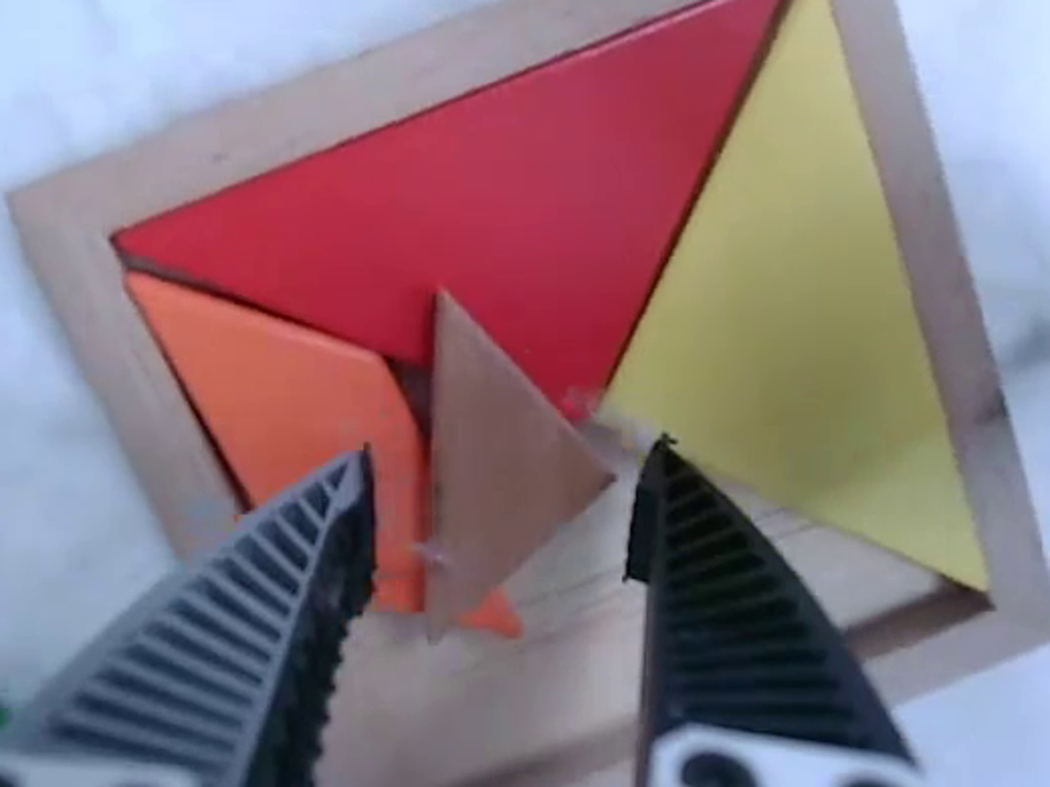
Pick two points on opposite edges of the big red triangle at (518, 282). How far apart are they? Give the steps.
Real size ≈ 4.6 cm
Edge pixels: (447, 102), (570, 414)
Size in the image = √((570 − 447)² + (414 − 102)²) = 335 px
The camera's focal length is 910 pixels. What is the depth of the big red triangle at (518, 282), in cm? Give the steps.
Distance from the camera = focal length × real size ÷ size in the image = 910 × 4.6 ÷ 335 = 12.5 cm
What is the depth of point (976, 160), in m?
0.136
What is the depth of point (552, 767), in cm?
14.6
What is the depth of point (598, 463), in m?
0.127
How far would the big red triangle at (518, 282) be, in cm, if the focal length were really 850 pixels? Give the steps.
Distance from the camera = focal length × real size ÷ size in the image = 850 × 4.6 ÷ 335 = 11.7 cm
